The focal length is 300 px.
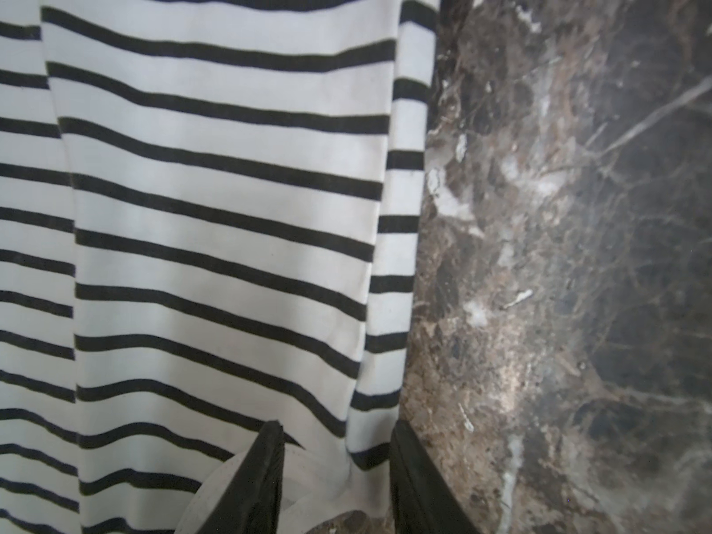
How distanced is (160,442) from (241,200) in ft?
0.34

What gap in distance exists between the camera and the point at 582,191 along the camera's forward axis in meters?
0.10

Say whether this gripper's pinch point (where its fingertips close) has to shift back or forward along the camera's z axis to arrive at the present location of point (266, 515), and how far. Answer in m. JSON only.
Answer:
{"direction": "back", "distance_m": 0.020}

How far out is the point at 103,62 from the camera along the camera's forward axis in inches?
4.11

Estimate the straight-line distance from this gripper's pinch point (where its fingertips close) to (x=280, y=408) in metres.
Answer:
0.03

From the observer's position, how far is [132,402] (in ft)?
0.40

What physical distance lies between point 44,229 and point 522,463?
0.682ft

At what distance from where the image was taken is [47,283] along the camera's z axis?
0.12 m

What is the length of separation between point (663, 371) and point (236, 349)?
5.55 inches

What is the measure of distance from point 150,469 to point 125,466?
12 mm

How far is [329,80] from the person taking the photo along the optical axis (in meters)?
0.10

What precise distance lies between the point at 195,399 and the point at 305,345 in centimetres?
5.4

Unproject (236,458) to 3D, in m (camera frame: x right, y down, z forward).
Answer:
(-0.049, 0.072, 0.118)

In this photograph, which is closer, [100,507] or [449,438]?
[449,438]

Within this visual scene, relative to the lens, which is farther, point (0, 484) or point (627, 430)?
point (0, 484)

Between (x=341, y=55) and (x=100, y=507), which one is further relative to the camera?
(x=100, y=507)

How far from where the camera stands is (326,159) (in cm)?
9.9

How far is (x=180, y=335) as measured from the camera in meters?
0.12

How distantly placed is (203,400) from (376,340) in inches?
3.00

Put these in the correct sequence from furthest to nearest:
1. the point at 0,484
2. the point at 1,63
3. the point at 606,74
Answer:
the point at 0,484, the point at 1,63, the point at 606,74

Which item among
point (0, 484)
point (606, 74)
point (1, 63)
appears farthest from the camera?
point (0, 484)

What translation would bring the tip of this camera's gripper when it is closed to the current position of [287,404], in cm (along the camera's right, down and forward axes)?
(-1.9, -0.2, 1.8)

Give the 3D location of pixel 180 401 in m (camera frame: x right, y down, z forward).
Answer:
(-0.074, 0.052, 0.120)

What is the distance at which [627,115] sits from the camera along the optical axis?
0.306ft

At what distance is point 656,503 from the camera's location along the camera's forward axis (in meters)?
0.10

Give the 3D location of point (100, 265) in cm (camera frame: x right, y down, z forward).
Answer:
(-10.2, -0.1, 11.3)

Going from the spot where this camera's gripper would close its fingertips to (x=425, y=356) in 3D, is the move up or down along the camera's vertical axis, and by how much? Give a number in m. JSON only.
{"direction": "up", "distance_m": 0.022}
